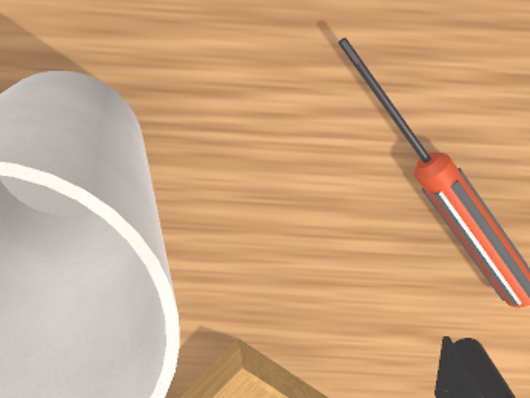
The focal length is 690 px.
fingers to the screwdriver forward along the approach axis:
127mm.
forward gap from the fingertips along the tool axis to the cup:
93mm.
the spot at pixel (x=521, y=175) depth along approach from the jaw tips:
142mm.
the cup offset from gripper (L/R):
57mm left.
